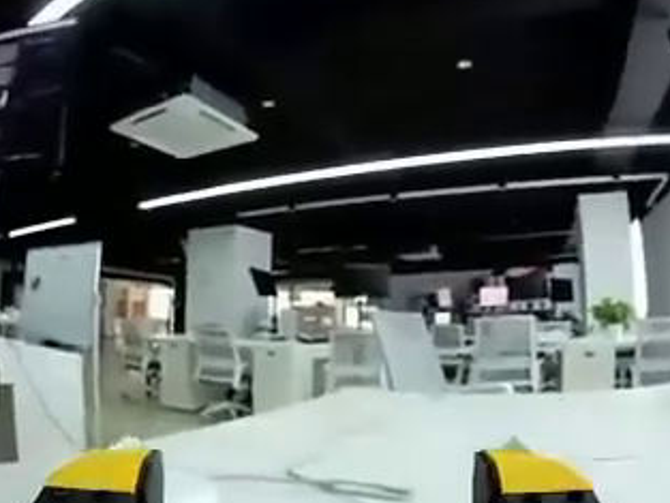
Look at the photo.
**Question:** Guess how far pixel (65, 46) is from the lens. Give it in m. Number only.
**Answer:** 0.82

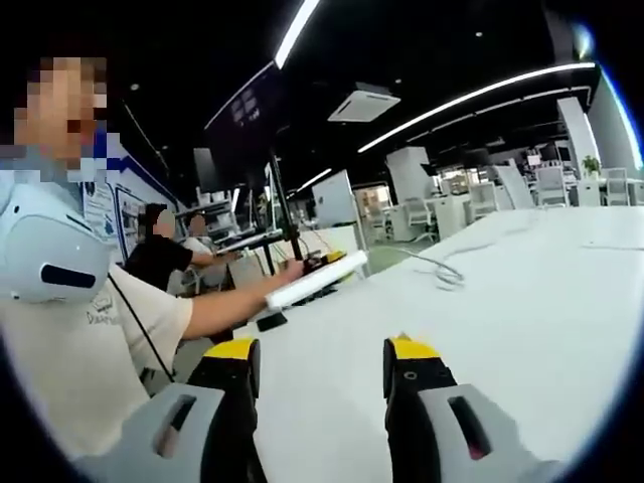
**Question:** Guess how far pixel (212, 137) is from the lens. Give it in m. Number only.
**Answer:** 0.95

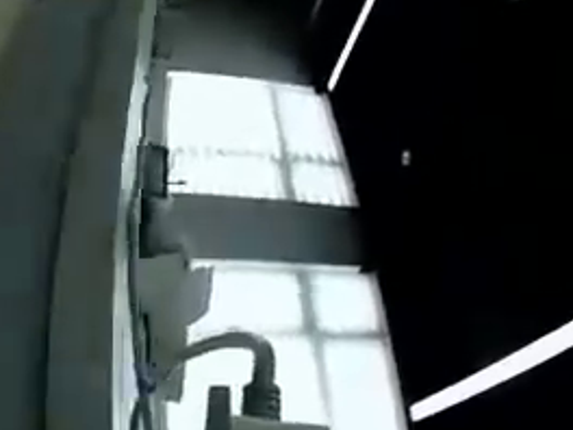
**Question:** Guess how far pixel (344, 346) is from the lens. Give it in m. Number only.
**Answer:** 3.42

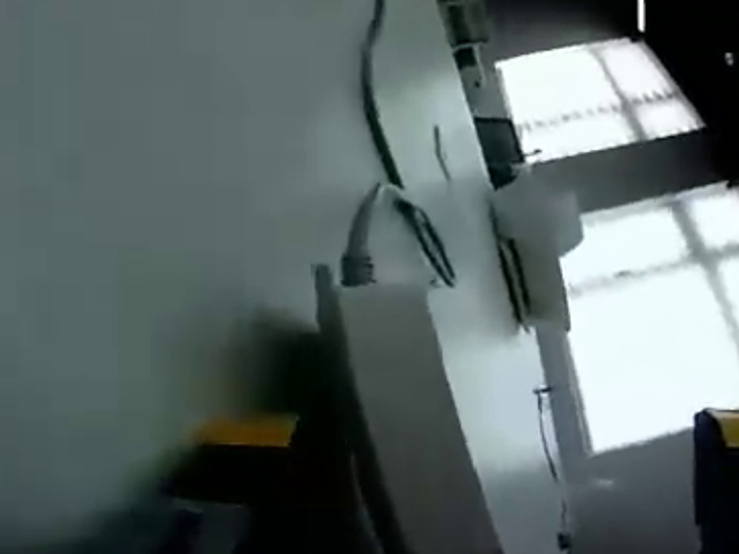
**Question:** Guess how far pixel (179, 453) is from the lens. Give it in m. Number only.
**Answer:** 0.09

